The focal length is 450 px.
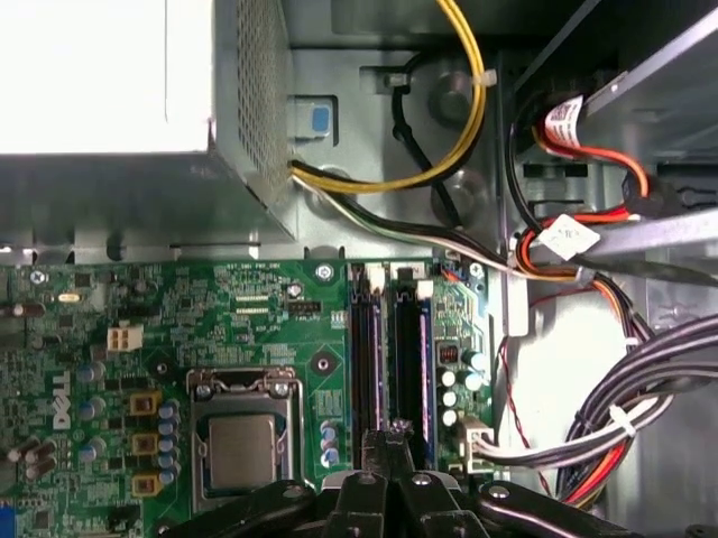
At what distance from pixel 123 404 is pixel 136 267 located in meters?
0.064

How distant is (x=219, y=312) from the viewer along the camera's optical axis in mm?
210

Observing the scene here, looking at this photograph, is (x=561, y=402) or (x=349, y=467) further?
(x=561, y=402)

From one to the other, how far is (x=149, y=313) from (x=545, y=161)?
8.09 inches

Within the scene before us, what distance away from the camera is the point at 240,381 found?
0.675ft

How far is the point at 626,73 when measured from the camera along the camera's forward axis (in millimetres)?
138

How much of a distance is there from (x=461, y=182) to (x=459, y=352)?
0.283ft

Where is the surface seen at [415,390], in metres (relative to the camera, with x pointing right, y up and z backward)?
(0.027, -0.053, -0.203)

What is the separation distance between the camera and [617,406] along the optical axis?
0.167 meters

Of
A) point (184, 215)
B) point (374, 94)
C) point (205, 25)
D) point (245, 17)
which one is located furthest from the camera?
point (374, 94)

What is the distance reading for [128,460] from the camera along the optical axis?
0.670 ft

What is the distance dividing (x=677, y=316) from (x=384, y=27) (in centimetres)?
17.8

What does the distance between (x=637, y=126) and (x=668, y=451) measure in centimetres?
17.6

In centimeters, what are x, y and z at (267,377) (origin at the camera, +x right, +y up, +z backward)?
(-4.2, -4.8, -20.7)

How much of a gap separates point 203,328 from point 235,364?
22mm

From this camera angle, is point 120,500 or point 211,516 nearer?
point 211,516

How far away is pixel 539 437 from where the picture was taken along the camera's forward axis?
229 millimetres

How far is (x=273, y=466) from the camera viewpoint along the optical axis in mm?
203

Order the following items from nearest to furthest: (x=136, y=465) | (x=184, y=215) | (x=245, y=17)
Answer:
(x=245, y=17) < (x=184, y=215) < (x=136, y=465)

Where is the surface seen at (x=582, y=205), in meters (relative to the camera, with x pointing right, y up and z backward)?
(0.114, 0.035, -0.224)

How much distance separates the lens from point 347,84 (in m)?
0.227

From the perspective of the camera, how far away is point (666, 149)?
0.667 feet

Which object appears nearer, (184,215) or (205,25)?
(205,25)
